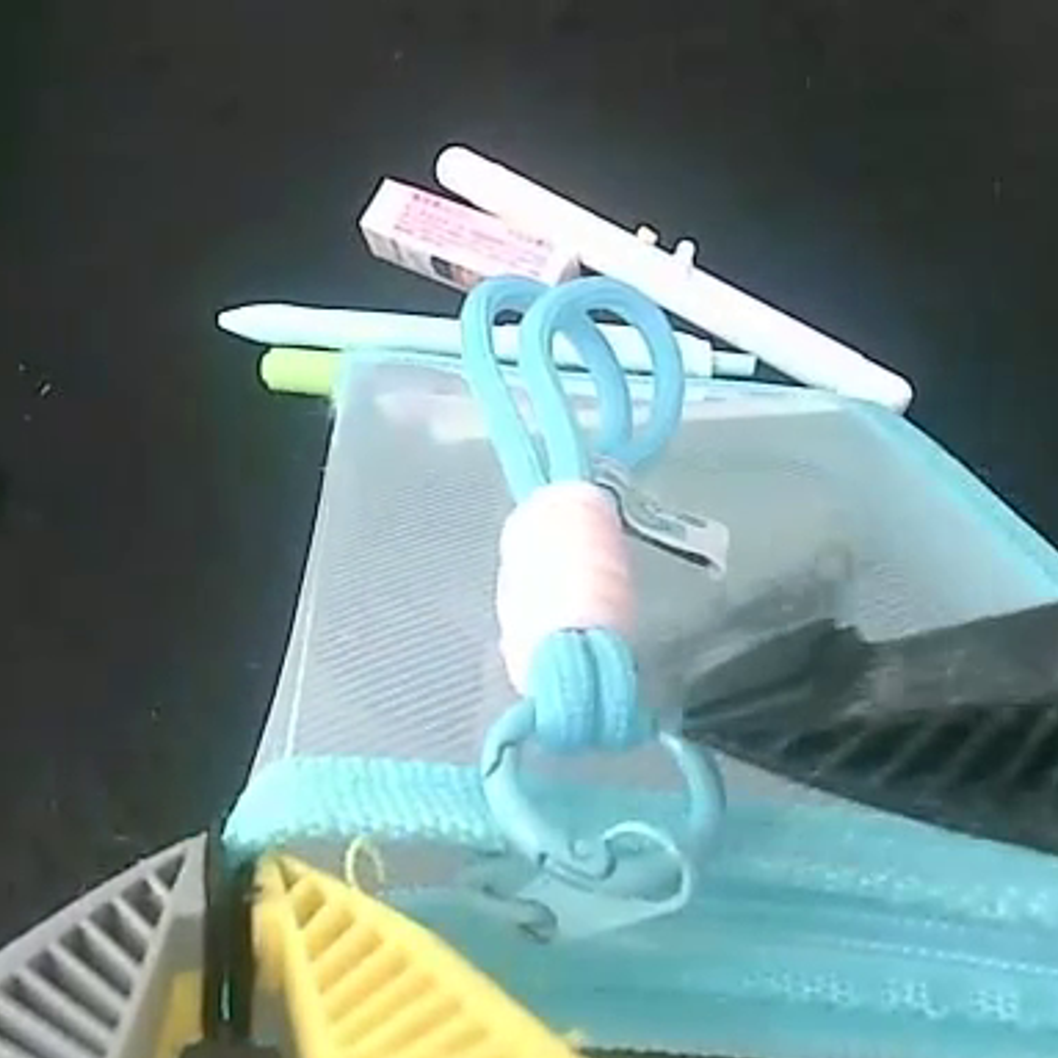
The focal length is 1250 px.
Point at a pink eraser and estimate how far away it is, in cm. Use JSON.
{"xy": [437, 236], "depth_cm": 35.0}
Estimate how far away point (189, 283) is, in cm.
38.3
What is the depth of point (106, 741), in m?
0.348
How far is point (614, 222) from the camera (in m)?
0.346
